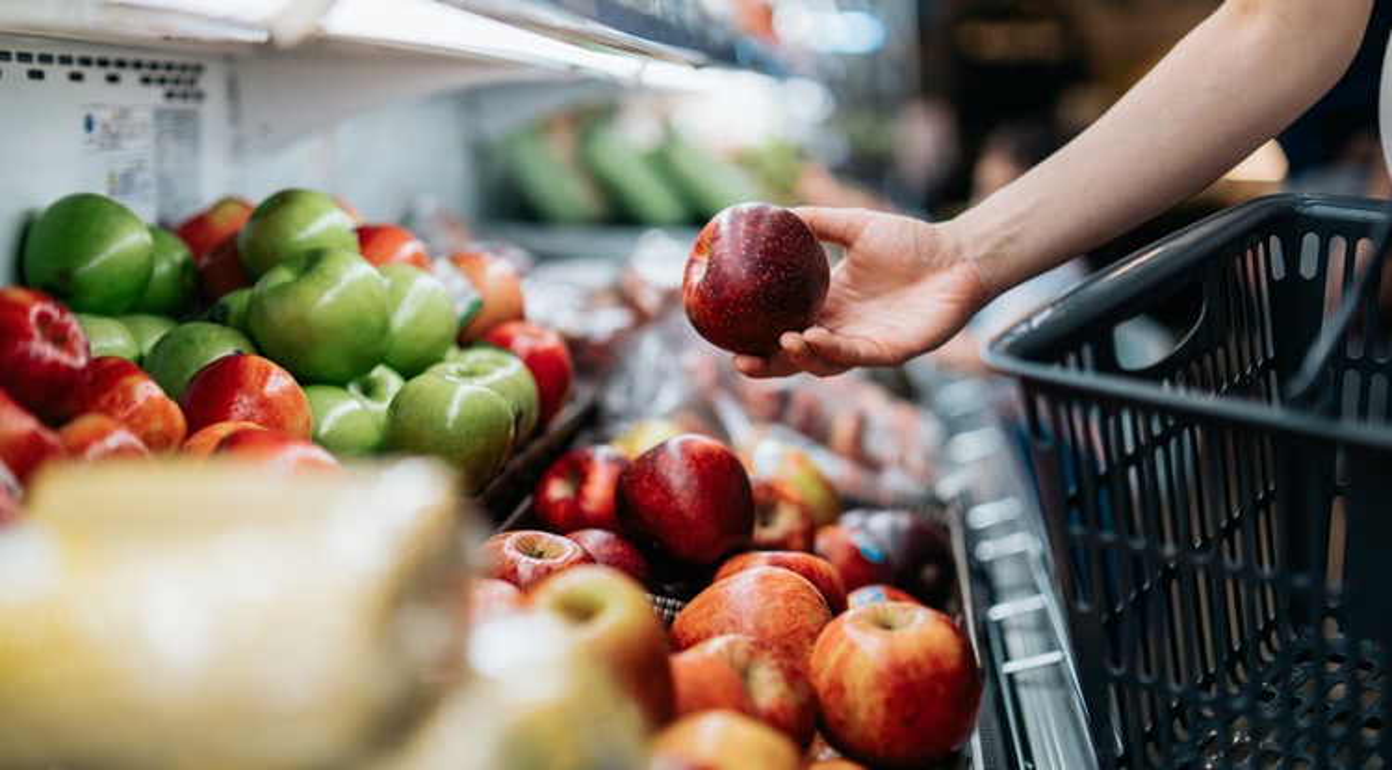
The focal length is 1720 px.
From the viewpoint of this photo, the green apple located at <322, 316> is 91.1 cm away.
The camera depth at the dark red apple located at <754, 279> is 89.1 cm.
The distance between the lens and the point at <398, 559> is 58.5 cm.
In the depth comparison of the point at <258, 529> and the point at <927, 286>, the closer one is the point at <258, 529>.
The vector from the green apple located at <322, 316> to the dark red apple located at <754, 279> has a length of 23.0 cm.
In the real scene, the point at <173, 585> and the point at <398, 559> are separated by 7.4 cm, point to point.
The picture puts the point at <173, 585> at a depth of 57.3 cm.
